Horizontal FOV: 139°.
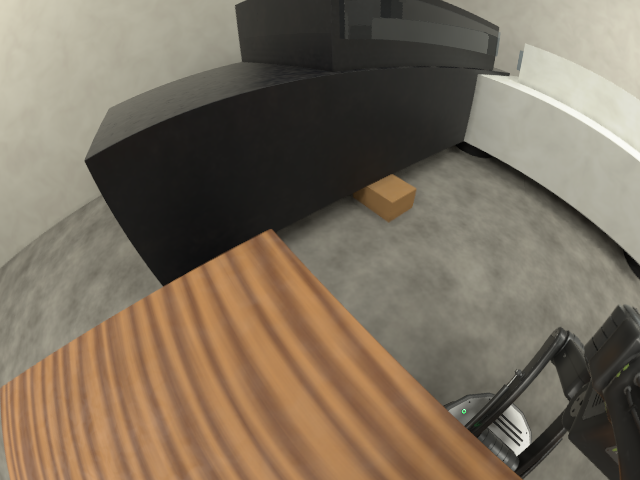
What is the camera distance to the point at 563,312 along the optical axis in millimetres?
1174

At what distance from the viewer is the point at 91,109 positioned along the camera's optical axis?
1.80 m

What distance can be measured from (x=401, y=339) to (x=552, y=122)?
7.427 feet

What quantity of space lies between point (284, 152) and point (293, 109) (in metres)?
0.22

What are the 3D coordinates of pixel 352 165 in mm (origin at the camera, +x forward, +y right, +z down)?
(1603, 204, -468)

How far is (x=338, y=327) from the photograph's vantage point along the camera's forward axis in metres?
0.41

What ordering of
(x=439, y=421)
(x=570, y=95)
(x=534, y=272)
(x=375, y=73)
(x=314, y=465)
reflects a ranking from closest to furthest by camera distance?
(x=314, y=465) < (x=439, y=421) < (x=375, y=73) < (x=534, y=272) < (x=570, y=95)

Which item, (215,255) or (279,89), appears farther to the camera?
(215,255)

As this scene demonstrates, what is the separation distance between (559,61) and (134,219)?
3.76m

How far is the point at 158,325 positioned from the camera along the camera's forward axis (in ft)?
1.33

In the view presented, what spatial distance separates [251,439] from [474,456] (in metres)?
0.32

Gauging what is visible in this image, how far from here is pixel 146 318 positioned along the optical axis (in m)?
0.41

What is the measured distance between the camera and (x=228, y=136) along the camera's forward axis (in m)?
1.01

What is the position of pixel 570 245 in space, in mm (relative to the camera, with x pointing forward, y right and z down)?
(1566, 2193, 48)

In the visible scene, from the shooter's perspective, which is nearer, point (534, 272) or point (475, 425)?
point (475, 425)

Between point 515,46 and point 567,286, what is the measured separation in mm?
4643

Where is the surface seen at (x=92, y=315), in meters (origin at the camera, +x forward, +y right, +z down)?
(1.298, -1.584, 0.526)

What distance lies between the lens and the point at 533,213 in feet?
6.10

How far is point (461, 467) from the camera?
228mm

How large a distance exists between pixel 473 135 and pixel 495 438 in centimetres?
268.3

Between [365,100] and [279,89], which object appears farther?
[365,100]

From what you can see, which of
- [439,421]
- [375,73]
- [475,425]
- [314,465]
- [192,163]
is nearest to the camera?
[314,465]

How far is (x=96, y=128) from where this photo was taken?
6.408 feet
